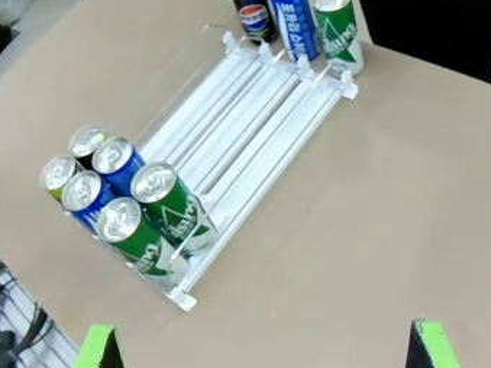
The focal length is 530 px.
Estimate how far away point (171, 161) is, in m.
0.740
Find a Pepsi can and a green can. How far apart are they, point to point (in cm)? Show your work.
Pepsi can: pixel (118, 161), depth: about 57.8 cm
Green can: pixel (336, 21), depth: about 66.5 cm
Offset in the image plane: about 31.6 cm
Depth offset = 66.5 - 57.8 = 8.7 cm
Straight-line distance = sqrt(offset in the image plane^2 + depth offset^2) = sqrt(31.6^2 + 8.7^2) = 32.8 cm
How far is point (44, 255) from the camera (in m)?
0.713
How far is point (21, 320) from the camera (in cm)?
83.1
